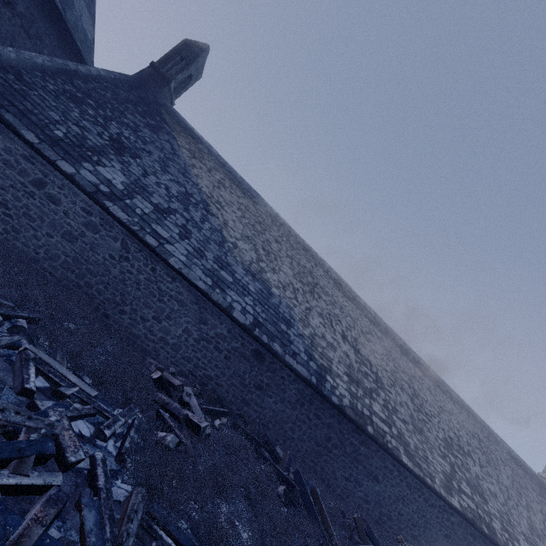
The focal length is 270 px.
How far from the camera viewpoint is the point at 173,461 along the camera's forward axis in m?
4.39

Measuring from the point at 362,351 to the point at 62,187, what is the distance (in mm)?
13911

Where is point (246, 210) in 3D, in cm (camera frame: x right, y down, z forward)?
(-134, -323, 1406)

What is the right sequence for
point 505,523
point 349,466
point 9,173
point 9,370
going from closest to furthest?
1. point 9,370
2. point 9,173
3. point 349,466
4. point 505,523

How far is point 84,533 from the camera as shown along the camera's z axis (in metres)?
2.92

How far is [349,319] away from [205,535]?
40.8 ft

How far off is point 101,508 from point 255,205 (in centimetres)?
1372

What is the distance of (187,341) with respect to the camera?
28.9 ft

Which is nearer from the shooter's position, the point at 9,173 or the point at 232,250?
the point at 9,173

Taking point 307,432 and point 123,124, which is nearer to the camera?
point 307,432

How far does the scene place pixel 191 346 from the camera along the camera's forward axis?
8.84 meters

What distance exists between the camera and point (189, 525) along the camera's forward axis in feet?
13.6

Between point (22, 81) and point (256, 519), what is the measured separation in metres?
13.7

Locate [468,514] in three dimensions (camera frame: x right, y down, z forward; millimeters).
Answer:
(8522, 10527, 11883)

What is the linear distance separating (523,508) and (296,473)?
18707 mm

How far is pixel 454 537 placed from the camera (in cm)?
1175

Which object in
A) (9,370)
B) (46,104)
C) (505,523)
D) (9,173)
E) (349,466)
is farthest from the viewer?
(505,523)

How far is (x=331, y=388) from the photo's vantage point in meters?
10.4

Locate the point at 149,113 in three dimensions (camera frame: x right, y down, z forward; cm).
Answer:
(-579, -752, 1283)

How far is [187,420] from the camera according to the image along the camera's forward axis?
20.3 ft

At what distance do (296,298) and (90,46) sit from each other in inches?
644

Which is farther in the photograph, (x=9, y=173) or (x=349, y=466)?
(x=349, y=466)

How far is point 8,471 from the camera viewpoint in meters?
2.88
